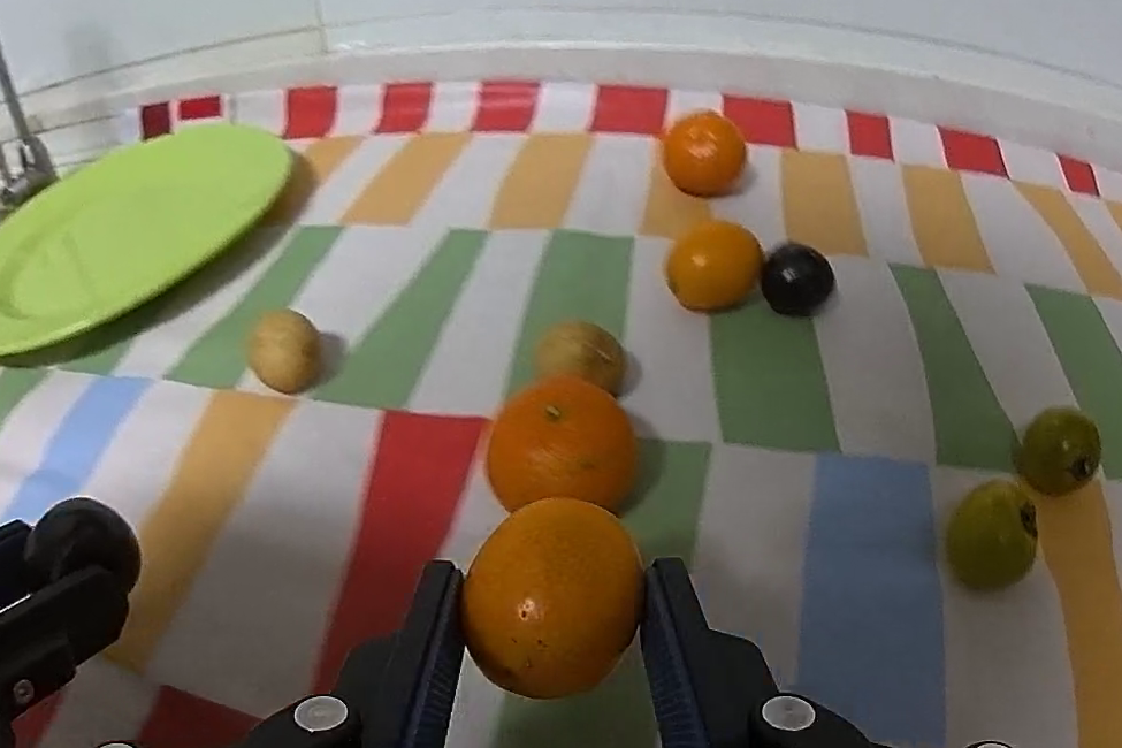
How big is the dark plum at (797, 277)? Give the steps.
True span ≈ 2.7 cm
Edges: (788, 317), (806, 245)
Span in the image = √((806 − 788)² + (317 − 245)²) = 74 px
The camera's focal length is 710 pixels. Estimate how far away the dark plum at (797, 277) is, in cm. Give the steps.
Depth = focal length × true span / span in the image = 710 × 2.7 / 74 = 25.9 cm
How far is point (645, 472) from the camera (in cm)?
20.6
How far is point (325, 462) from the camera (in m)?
0.215
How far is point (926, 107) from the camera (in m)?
0.359
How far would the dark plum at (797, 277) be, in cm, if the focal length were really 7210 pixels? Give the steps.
Depth = focal length × true span / span in the image = 7210 × 2.7 / 74 = 263.1 cm
